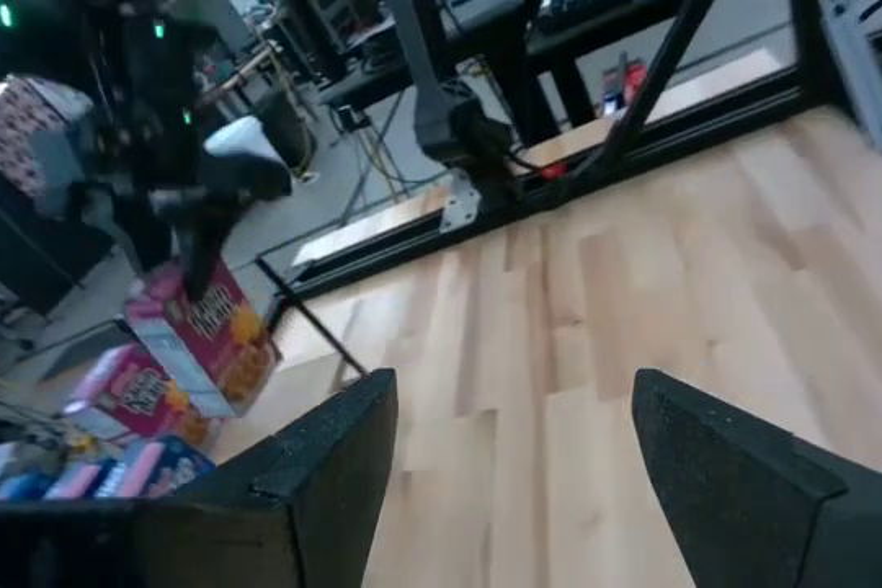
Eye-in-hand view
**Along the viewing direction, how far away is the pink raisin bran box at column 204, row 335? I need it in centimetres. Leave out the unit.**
40.3

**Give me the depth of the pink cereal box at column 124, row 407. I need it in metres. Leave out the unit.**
0.476

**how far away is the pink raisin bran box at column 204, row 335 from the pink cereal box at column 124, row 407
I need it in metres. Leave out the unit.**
0.149

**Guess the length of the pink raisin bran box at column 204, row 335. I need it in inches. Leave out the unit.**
5.0

